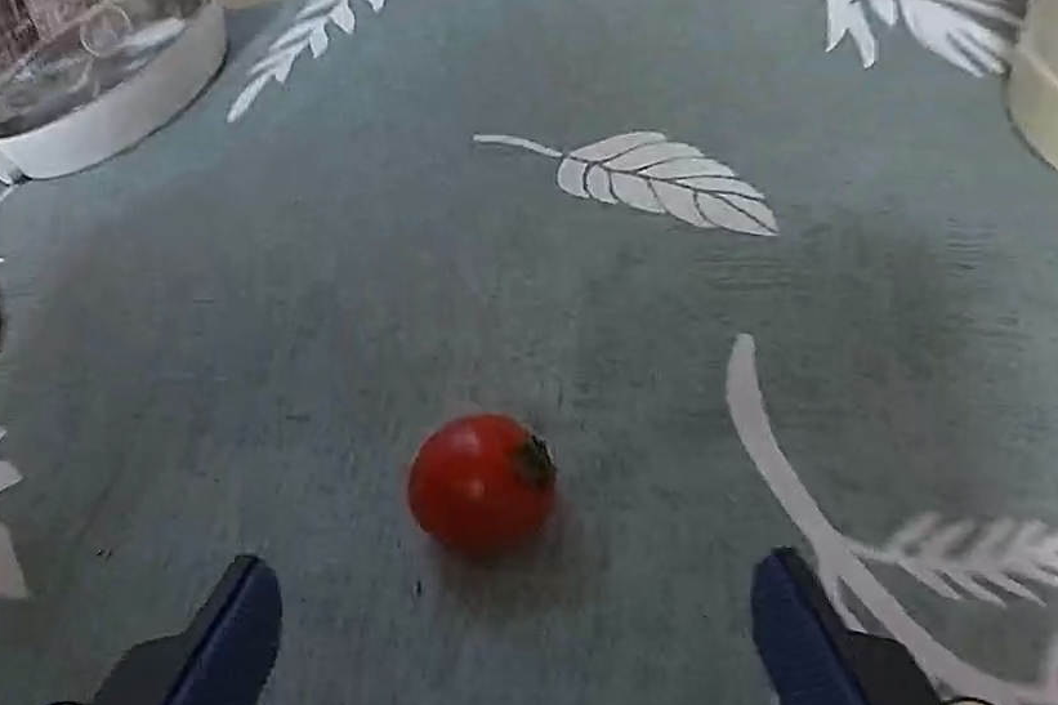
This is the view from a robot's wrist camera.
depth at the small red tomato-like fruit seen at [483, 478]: 15 cm
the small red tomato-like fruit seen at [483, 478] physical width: 3 cm
